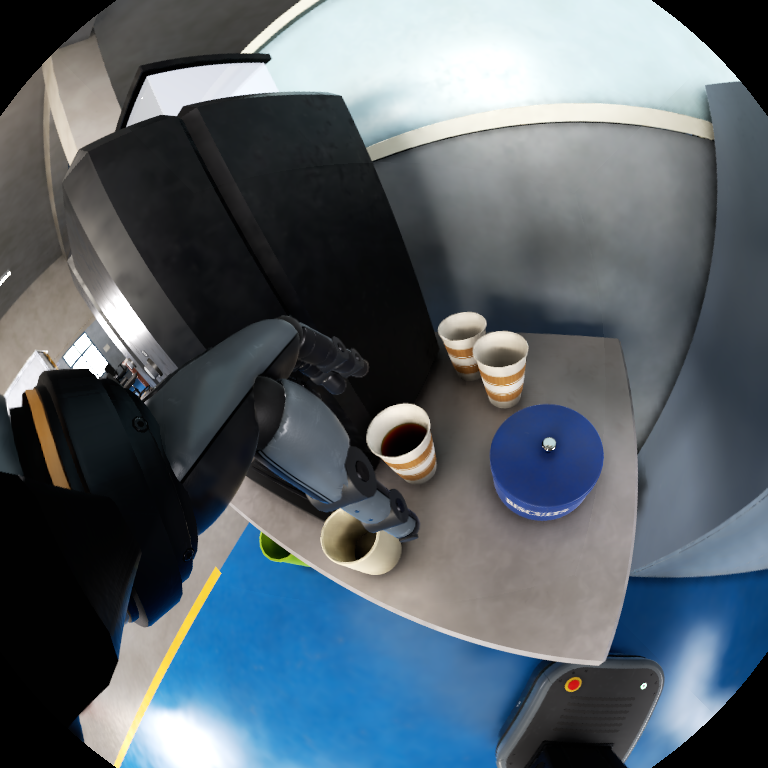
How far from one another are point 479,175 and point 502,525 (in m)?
0.656

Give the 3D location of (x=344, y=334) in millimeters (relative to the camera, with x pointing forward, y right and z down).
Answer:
(351, -50, -63)

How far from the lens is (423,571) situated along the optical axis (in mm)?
322

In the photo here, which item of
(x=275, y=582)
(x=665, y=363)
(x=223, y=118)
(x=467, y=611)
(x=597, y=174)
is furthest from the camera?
(x=275, y=582)

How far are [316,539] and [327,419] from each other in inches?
16.21

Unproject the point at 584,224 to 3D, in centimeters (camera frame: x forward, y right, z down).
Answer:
(42.8, 42.9, -34.1)

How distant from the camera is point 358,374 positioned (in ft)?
0.674

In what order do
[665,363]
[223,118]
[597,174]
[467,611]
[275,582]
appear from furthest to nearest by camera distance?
[275,582] > [665,363] > [597,174] > [467,611] > [223,118]

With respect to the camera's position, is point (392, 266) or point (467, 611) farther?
point (392, 266)

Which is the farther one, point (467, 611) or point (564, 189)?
point (564, 189)

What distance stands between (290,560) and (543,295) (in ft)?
4.112

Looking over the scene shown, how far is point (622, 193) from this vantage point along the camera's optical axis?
1.077 ft

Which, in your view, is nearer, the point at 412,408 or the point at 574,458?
the point at 574,458

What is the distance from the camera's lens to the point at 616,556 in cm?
22.4

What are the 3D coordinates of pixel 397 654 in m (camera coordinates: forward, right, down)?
(0.705, 0.050, 1.006)

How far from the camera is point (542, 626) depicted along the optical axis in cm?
20.9

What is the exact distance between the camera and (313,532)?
422 mm

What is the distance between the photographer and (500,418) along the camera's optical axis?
45.4 centimetres

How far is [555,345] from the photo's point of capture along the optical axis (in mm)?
517

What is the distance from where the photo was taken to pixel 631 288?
45.8 cm

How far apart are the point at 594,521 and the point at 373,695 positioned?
42.36 inches

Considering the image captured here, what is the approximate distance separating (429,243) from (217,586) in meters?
1.889

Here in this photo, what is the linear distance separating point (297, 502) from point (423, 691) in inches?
36.97
